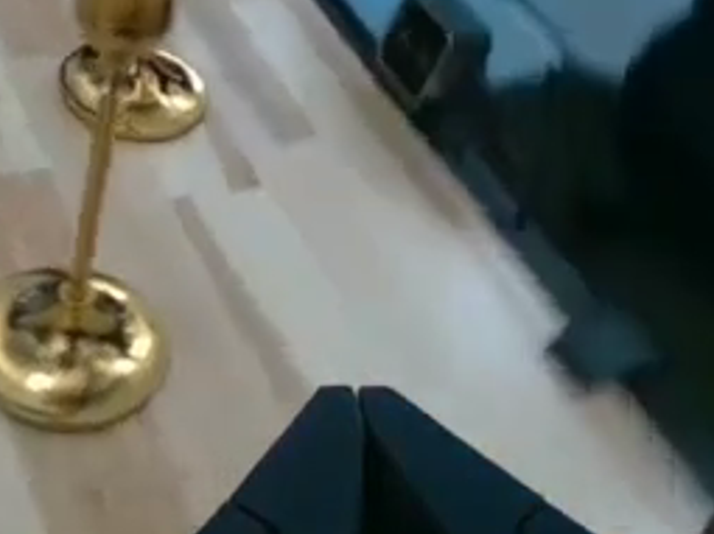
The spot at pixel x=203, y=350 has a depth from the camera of 34.0 cm.
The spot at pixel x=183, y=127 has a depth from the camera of 41.1 cm.
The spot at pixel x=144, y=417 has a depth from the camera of 31.2 cm.
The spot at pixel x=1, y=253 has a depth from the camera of 33.6 cm.
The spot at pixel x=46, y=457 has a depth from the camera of 29.0 cm.
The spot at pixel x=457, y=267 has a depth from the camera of 41.8 cm.
